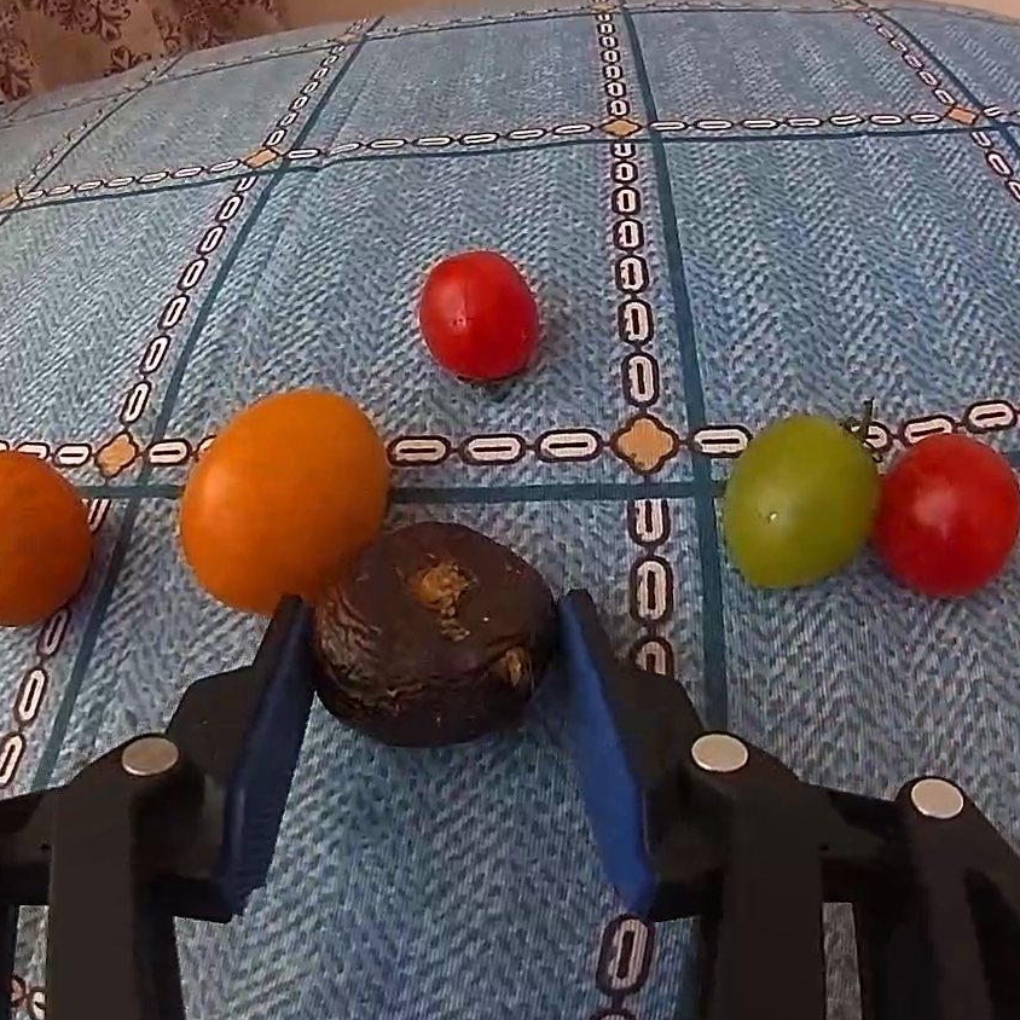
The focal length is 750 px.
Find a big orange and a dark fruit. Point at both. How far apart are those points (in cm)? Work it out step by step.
Big orange: pixel (283, 502), depth ≈ 12.3 cm
Dark fruit: pixel (438, 627), depth ≈ 10.6 cm
Gap across the image ≈ 3.1 cm
Depth gap = 12.3 - 10.6 = 1.7 cm
Straight-line distance = √(gap across the image² + depth gap²) = √(3.1² + 1.7²) = 3.5 cm
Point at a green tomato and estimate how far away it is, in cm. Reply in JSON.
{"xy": [800, 502], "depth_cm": 11.0}
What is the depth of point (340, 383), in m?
0.173
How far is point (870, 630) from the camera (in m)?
0.112
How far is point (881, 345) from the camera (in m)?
0.146
